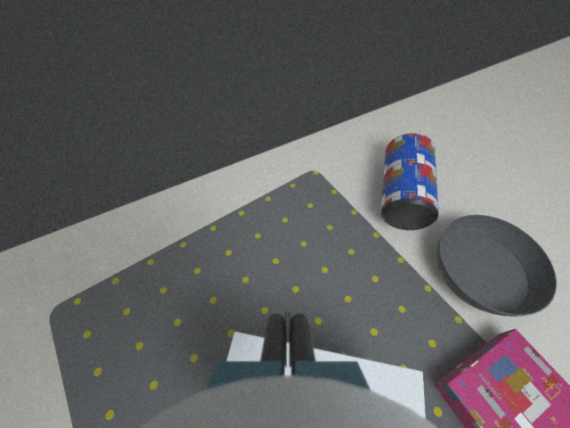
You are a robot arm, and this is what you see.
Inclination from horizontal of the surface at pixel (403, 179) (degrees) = 31
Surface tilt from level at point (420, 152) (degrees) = 6
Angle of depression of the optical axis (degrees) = 57
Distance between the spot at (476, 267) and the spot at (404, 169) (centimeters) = 14.7
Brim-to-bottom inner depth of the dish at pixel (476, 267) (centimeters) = 2.8
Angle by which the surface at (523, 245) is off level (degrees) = 72
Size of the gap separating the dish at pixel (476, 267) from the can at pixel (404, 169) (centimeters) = 1.3
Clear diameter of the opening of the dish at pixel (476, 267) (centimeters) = 12.0
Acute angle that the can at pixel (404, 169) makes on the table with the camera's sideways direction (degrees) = 76
